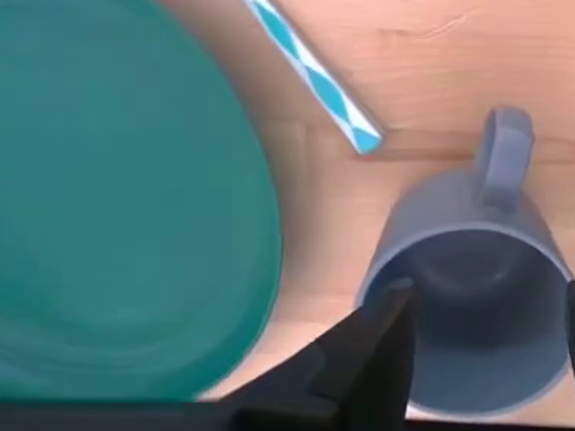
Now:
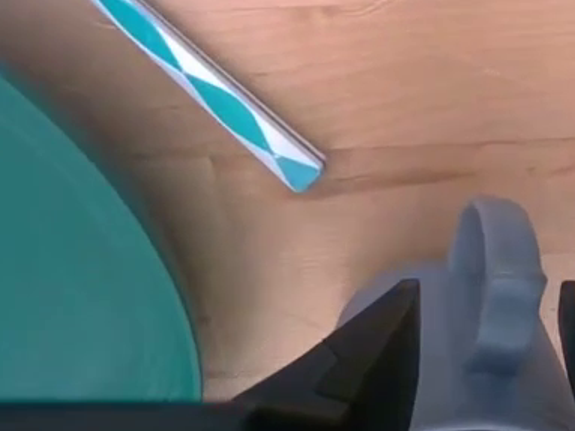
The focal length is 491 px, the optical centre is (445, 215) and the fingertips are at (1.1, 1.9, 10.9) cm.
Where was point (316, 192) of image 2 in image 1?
[374, 157]
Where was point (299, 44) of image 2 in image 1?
[378, 53]
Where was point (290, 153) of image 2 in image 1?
[363, 126]
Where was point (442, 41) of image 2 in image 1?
[474, 61]
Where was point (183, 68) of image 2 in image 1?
[302, 61]
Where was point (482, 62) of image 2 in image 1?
[501, 78]
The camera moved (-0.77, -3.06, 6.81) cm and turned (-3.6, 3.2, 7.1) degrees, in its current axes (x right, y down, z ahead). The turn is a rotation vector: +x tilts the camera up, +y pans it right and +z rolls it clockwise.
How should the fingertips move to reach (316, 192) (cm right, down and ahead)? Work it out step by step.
Same point in image 1: (374, 157)
Lens distortion: small
With the camera's turn undone = (374, 157) rotated by (3.6, -3.2, -7.1) degrees = (336, 136)
Parallax in y = 136 - 192 = -56 px
Pixels from centre = 136 - 215 = -79 px
Depth = (focal length * move down - pixels from centre * move ahead) / parallax = (491 * (-3.06) - (-79) * 6.81) / (-56) = (-1502.46 - (-537.99)) / (-56) = -964.47 / (-56) = 17.2 cm
Right of the camera = (x - centre x) * depth / focal length = (316 - 445) * 17.2 / 491 = -4.5 cm
Down from the camera = (y - centre y) * depth / focal length = (192 - 215) * 17.2 / 491 = -0.8 cm
Offset = (right, down, depth) - fingertips = (-4.5, -0.8, 17.2) - (1.1, 1.9, 10.9) = (-5.6, -2.7, 6.3) cm
Is that point where the fingertips would close? no
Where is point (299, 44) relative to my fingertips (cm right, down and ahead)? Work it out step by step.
Same point in image 1: (378, 53)
Lens distortion: small
With the camera's turn undone = (378, 53) rotated by (3.6, -3.2, -7.1) degrees = (326, 28)
Parallax in x = 326 - 299 = 27 px
Pixels from centre = 326 - 445 = -119 px
Depth = (focal length * move right - pixels from centre * move ahead) / parallax = (491 * (-0.77) - (-119) * 6.81) / 27 = (-378.07 - (-810.39)) / 27 = 432.32 / 27 = 16.0 cm
Right of the camera = (x - centre x) * depth / focal length = (299 - 445) * 16.0 / 491 = -4.8 cm
Down from the camera = (y - centre y) * depth / focal length = (44 - 215) * 16.0 / 491 = -5.6 cm
Offset = (right, down, depth) - fingertips = (-4.8, -5.6, 16.0) - (1.1, 1.9, 10.9) = (-5.9, -7.5, 5.1) cm
Is that point where the fingertips would close? no
